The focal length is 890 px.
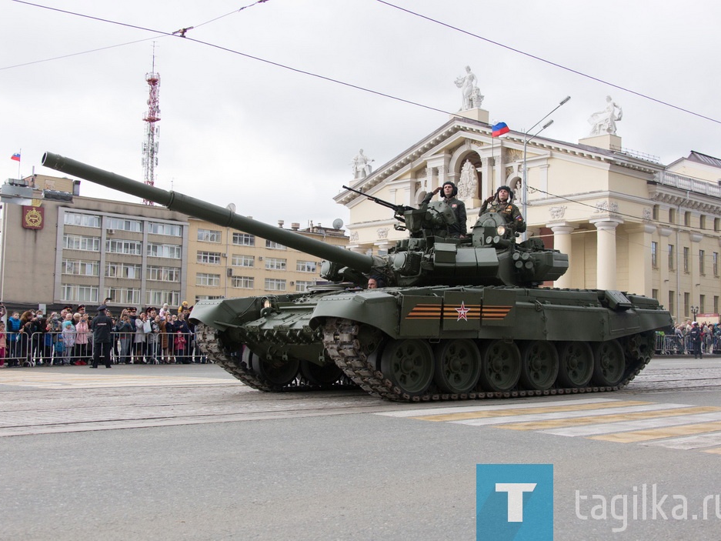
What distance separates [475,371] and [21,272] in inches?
2470

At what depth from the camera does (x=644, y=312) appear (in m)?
16.4

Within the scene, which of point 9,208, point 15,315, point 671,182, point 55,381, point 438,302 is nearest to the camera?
point 438,302

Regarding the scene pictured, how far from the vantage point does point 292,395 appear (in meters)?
13.8

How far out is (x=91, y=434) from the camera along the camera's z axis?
845 cm

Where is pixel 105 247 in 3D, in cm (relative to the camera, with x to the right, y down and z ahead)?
(-2126, -193, 7451)

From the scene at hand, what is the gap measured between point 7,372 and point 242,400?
8.62 meters

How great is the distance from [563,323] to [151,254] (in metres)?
66.1

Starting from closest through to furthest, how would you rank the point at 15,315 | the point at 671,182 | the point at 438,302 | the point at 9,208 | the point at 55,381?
the point at 438,302
the point at 55,381
the point at 15,315
the point at 671,182
the point at 9,208

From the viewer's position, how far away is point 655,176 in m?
55.4

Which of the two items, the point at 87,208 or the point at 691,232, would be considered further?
the point at 87,208

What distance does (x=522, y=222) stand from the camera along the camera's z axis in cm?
1524

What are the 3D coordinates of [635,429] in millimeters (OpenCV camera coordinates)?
(2993, 1722, 9694)

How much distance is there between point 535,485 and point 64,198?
15681 millimetres

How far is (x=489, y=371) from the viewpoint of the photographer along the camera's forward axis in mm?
13749

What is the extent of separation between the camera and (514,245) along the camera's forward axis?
14.9m

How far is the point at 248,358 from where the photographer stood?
14352mm

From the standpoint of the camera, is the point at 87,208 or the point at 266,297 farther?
the point at 87,208

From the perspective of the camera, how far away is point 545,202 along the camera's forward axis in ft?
184

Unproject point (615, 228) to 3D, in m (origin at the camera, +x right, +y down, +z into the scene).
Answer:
(16.13, -2.62, 56.34)

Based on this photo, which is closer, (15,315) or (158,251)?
(15,315)

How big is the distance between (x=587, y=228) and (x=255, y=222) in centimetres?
4871

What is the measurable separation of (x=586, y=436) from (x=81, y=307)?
1800 cm
